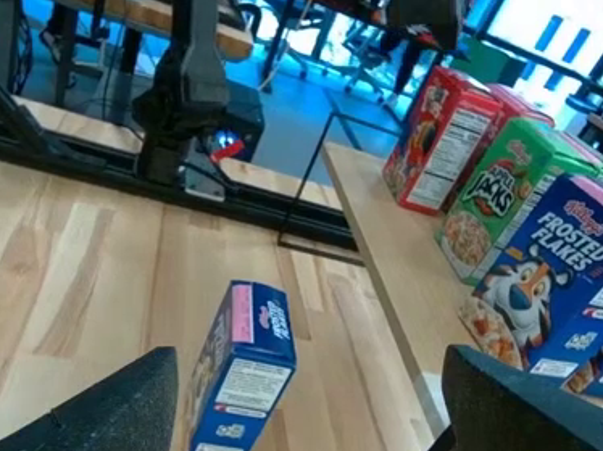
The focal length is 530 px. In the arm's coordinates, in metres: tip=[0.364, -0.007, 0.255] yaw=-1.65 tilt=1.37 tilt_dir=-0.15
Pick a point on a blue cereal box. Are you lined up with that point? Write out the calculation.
Blue cereal box: pixel (587, 258)
Spot straight below the gripper: below the picture
Offset right in the picture: about 0.182 m
Offset up in the picture: about 0.174 m
Picture right, in the arm's axes = (cos(yaw), sin(yaw)) = (cos(-1.65), sin(-1.65)) = (-0.079, -0.997)
Picture up, in the arm's axes = (-sin(yaw), cos(yaw)) = (0.997, -0.079)
Move = offset right * picture right + offset up * picture up = 0.182 * (-0.079, -0.997) + 0.174 * (0.997, -0.079) = (0.159, -0.195) m
New position = tip + move = (0.364, -0.007) + (0.159, -0.195) = (0.523, -0.202) m
Distance to move = sqrt(0.159^2 + (-0.195)^2) = 0.252 m
Lined up (within 0.02 m)? 0.252 >= 0.02, so no
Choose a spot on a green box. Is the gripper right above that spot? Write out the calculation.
Green box: pixel (529, 157)
Spot straight below the gripper: below the picture
Offset right in the picture: about 0.188 m
Offset up in the picture: about 0.295 m
Picture right, in the arm's axes = (cos(yaw), sin(yaw)) = (cos(-1.65), sin(-1.65)) = (-0.079, -0.997)
Picture up, in the arm's axes = (-sin(yaw), cos(yaw)) = (0.997, -0.079)
Move = offset right * picture right + offset up * picture up = 0.188 * (-0.079, -0.997) + 0.295 * (0.997, -0.079) = (0.279, -0.211) m
New position = tip + move = (0.364, -0.007) + (0.279, -0.211) = (0.643, -0.218) m
Distance to move = sqrt(0.279^2 + (-0.211)^2) = 0.350 m
Lined up (within 0.02 m)? 0.350 >= 0.02, so no
